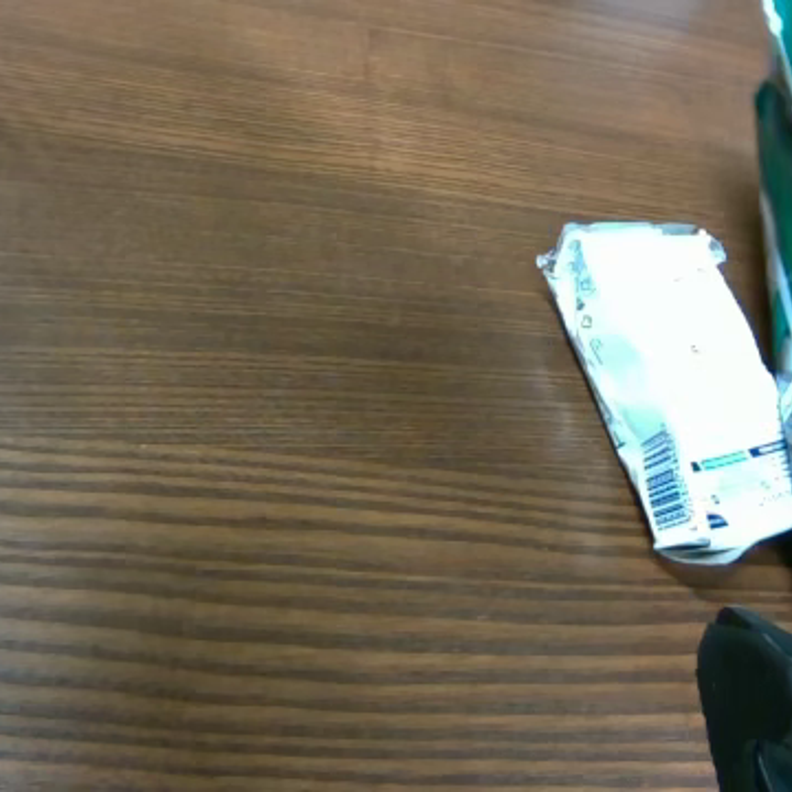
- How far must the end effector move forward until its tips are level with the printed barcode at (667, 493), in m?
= 0.120
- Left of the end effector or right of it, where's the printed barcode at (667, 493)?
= right
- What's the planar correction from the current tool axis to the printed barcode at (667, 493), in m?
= 0.105 to the right / 0.055 down
